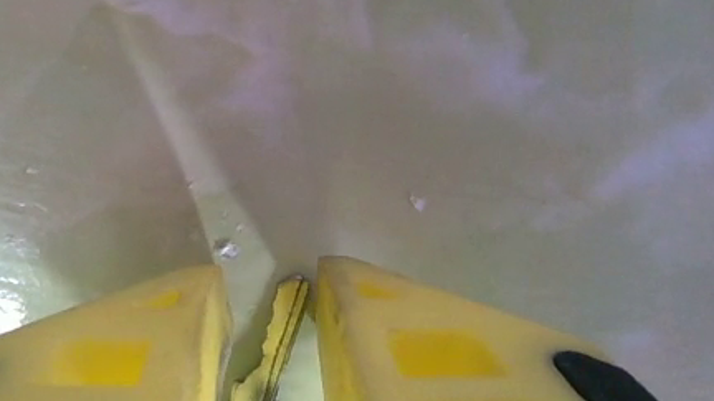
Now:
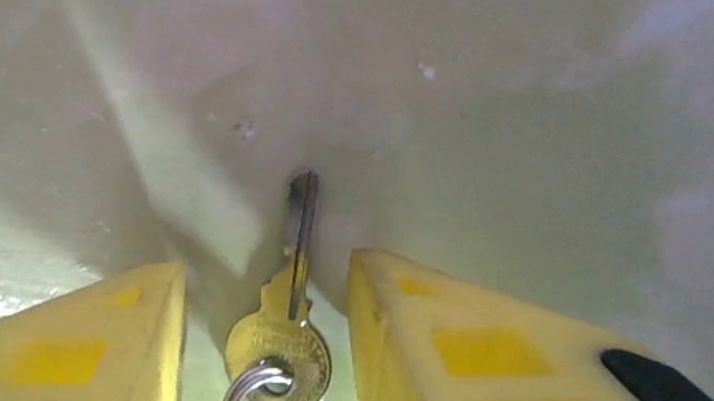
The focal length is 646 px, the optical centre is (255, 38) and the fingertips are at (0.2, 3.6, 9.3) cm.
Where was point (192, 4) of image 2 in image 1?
[182, 114]
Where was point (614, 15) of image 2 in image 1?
[596, 161]
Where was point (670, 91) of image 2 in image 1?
[636, 236]
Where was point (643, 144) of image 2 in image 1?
[605, 283]
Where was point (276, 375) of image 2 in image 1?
out of view
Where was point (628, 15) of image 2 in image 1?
[609, 162]
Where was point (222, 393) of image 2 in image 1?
out of view
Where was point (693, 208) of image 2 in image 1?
[639, 342]
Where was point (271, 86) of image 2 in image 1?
[260, 207]
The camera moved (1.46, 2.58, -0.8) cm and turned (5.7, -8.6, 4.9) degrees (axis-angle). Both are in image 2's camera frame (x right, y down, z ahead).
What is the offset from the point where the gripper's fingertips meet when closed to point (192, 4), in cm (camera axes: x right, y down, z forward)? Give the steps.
Same point in image 1: (182, 114)
Lens distortion: small
With the camera's turn undone = (182, 114) rotated by (-5.7, 8.6, -4.9) degrees = (288, 182)
Disparity in y = 182 − 4 = 178 px
Pixels from centre = 182 − 38 = 144 px
Depth = (focal length × move down − pixels from centre × move ahead) / disparity = (646 × 2.58 − 144 × (-0.8)) / 178 = (1666.68 − (-115.2)) / 178 = 1781.88 / 178 = 10.0 cm
Right of the camera = (x − centre x) × depth / focal length = (192 − 255) × 10.0 / 646 = -1.0 cm
Down from the camera = (y − centre y) × depth / focal length = (4 − 38) × 10.0 / 646 = -0.5 cm
Offset = (right, down, depth) − fingertips = (-1.0, -0.5, 10.0) − (0.2, 3.6, 9.3) = (-1.2, -4.1, 0.7) cm
Would closing now pinch that exact spot? no
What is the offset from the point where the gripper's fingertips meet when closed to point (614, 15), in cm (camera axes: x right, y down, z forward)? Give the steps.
Same point in image 1: (596, 161)
Lens distortion: small
With the camera's turn undone = (596, 161) rotated by (-5.7, 8.6, -4.9) degrees = (756, 207)
Disparity in y = 207 − 15 = 192 px
Pixels from centre = 207 − 38 = 169 px
Depth = (focal length × move down − pixels from centre × move ahead) / disparity = (646 × 2.58 − 169 × (-0.8)) / 192 = (1666.68 − (-135.2)) / 192 = 1801.88 / 192 = 9.4 cm
Right of the camera = (x − centre x) × depth / focal length = (614 − 255) × 9.4 / 646 = 5.2 cm
Down from the camera = (y − centre y) × depth / focal length = (15 − 38) × 9.4 / 646 = -0.3 cm
Offset = (right, down, depth) − fingertips = (5.2, -0.3, 9.4) − (0.2, 3.6, 9.3) = (5.0, -3.9, 0.1) cm
Would closing now pinch that exact spot? no
